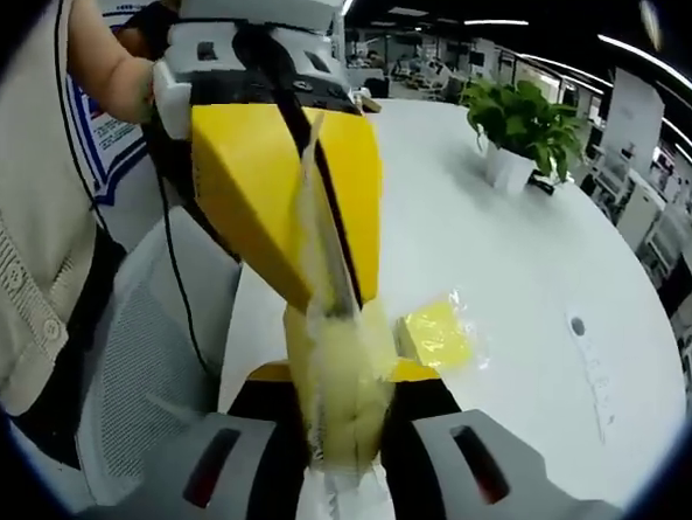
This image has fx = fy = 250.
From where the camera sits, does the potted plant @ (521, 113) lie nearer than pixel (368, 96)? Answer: yep
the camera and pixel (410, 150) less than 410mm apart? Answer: nope
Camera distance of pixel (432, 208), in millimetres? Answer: The camera is 531mm from pixel (432, 208).
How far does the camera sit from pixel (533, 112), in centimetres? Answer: 37.3cm from the camera.
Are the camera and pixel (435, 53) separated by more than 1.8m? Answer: yep
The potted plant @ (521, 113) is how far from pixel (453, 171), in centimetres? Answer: About 29.3cm, straight-line.
